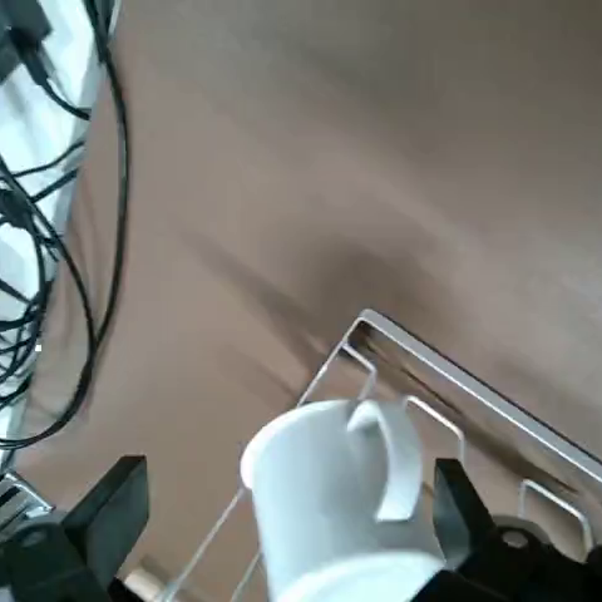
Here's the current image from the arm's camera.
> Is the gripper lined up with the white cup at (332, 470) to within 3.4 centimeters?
Yes.
